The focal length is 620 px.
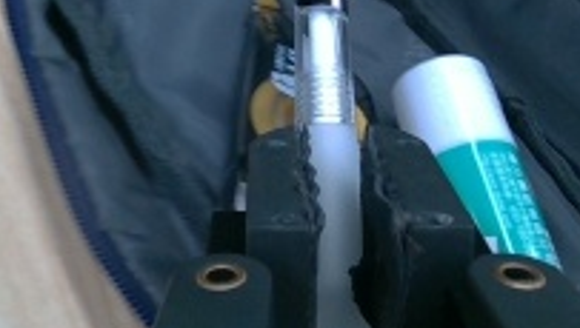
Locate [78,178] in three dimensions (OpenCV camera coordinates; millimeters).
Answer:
(-46, 3, 136)

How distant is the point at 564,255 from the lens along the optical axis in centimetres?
15.7

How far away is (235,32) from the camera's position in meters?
0.184

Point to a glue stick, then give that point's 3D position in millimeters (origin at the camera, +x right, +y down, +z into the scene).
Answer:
(478, 166), at (43, 1, 143)

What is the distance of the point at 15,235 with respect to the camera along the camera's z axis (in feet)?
0.524

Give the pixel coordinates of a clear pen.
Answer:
(321, 101)

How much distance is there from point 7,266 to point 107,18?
0.073 m

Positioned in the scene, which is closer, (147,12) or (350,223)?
(350,223)

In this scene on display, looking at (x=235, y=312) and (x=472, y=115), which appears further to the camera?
(x=472, y=115)

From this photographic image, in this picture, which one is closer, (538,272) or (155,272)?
(538,272)

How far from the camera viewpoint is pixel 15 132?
6.87 inches

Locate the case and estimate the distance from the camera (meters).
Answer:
(147, 15), 0.179 meters

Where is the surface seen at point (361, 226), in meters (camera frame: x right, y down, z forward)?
(0.010, 0.009, 0.092)

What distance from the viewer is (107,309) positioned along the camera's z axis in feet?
0.498

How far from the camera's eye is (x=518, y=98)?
0.571 feet

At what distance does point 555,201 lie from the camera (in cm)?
16.4

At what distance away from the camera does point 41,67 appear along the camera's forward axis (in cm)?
14.8

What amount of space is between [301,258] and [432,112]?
87 mm

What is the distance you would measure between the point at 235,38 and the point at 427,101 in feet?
0.201

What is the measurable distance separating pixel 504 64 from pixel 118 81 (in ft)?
0.353
